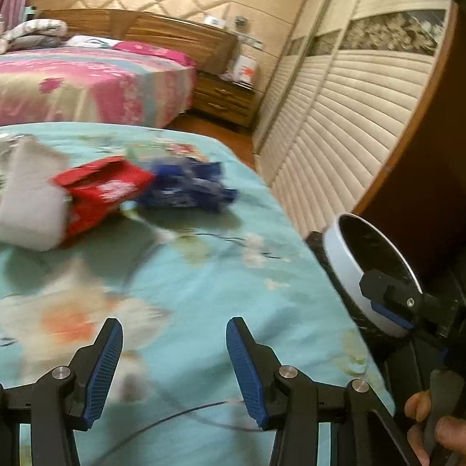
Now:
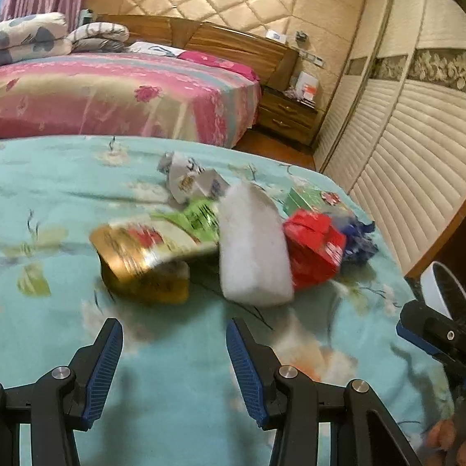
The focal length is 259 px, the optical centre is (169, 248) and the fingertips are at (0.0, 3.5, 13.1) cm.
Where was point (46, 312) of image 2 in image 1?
out of view
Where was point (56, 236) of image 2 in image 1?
out of view
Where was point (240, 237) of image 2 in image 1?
[5, 186]
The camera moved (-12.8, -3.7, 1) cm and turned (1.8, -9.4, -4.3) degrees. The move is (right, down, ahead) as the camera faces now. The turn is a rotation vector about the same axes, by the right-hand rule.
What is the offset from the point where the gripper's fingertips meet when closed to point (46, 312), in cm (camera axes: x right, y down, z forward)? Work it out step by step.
In image 1: out of view, so can't triangulate
Depth: about 14.5 cm
Right of the camera: about -7.7 cm
Down from the camera: about 4.0 cm
Offset = (right, down, depth) - fingertips = (-7.7, 4.0, 14.5) - (0.0, 3.5, 13.1) = (-7.7, 0.5, 1.4) cm
Between the fingers? no
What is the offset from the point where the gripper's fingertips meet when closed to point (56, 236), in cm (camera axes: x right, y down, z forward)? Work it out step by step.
In image 1: out of view, so can't triangulate
Depth: about 19.2 cm
Right of the camera: about -9.0 cm
Down from the camera: about -1.0 cm
Offset = (right, down, depth) - fingertips = (-9.0, -1.0, 19.2) - (0.0, 3.5, 13.1) = (-9.0, -4.5, 6.1) cm
Between the fingers? no
